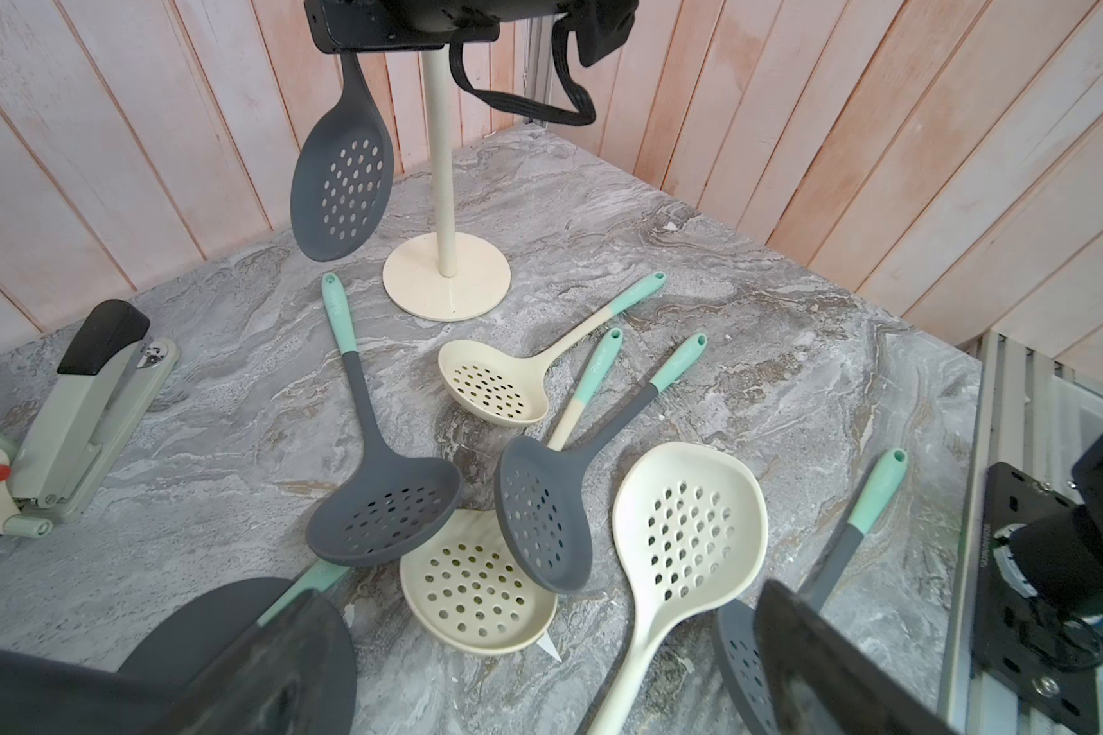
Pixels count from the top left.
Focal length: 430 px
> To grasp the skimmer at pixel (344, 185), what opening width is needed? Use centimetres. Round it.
about 6 centimetres
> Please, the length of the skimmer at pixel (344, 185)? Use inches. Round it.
about 4 inches
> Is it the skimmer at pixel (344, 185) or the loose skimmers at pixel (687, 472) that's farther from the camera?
the loose skimmers
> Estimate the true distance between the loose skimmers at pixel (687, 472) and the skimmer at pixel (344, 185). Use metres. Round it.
about 0.31 metres
